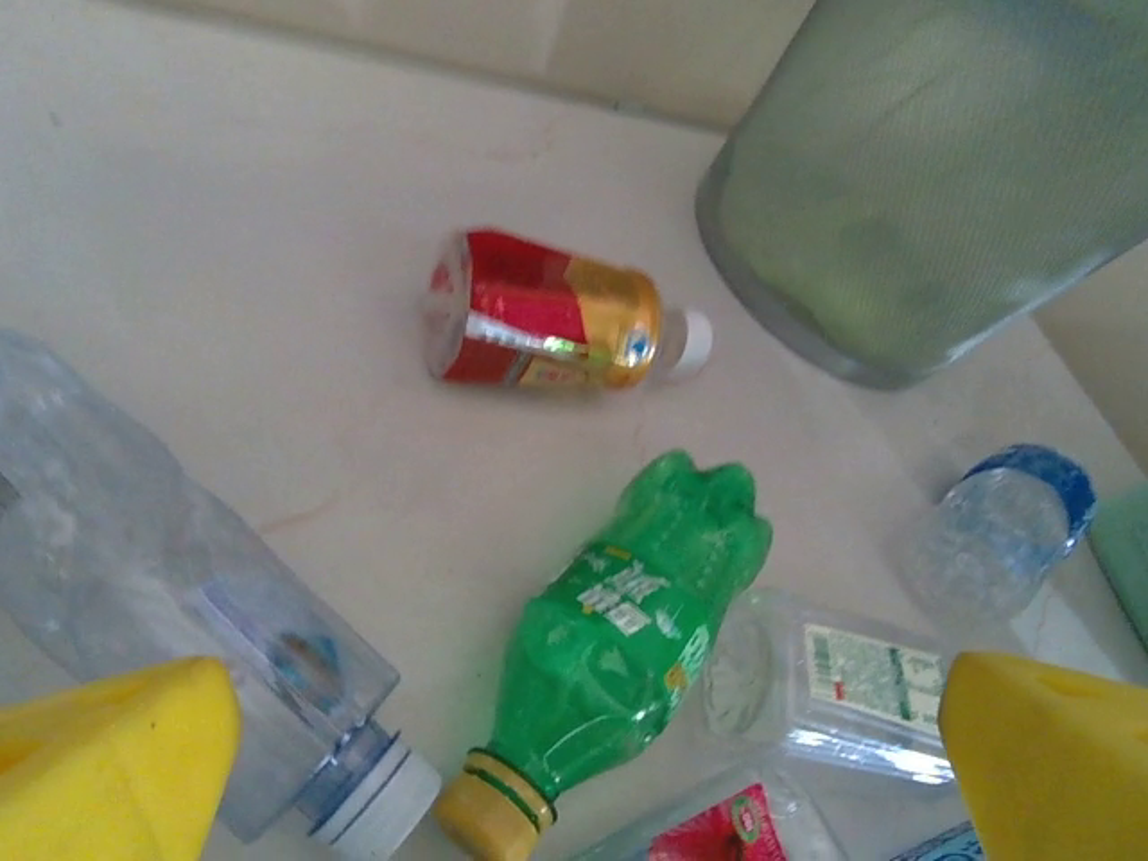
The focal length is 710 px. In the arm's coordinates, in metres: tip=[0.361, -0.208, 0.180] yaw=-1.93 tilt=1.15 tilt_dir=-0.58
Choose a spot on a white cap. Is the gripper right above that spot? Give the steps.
White cap: pixel (397, 793)
Going straight down, the gripper lands at: (379, 822)
Error right in the image ≈ 0.003 m
Error up in the image ≈ 0.006 m
Image right, in the arm's axes = (cos(yaw), sin(yaw)) = (cos(-1.93), sin(-1.93)) = (-0.352, -0.936)
Image up, in the arm's axes = (-sin(yaw), cos(yaw)) = (0.936, -0.352)
Move = error right × image right + error up × image up = 0.003 × (-0.352, -0.936) + 0.006 × (0.936, -0.352) = (0.005, -0.005) m
New position = tip + move = (0.361, -0.208) + (0.005, -0.005) = (0.366, -0.213) m
Distance to move = √(0.005² + (-0.005)²) = 0.007 m
Lined up (within 0.02 m)? 0.007 < 0.02, so yes
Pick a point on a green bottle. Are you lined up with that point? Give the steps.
Green bottle: pixel (607, 650)
Going straight down, the gripper lands at: (379, 822)
Error right in the image ≈ 0.058 m
Error up in the image ≈ 0.048 m
Image right, in the arm's axes = (cos(yaw), sin(yaw)) = (cos(-1.93), sin(-1.93)) = (-0.352, -0.936)
Image up, in the arm's axes = (-sin(yaw), cos(yaw)) = (0.936, -0.352)
Move = error right × image right + error up × image up = 0.058 × (-0.352, -0.936) + 0.048 × (0.936, -0.352) = (0.025, -0.071) m
New position = tip + move = (0.361, -0.208) + (0.025, -0.071) = (0.386, -0.279) m
Distance to move = √(0.025² + (-0.071)²) = 0.075 m
Lined up (within 0.02 m)? 0.075 ≥ 0.02, so no
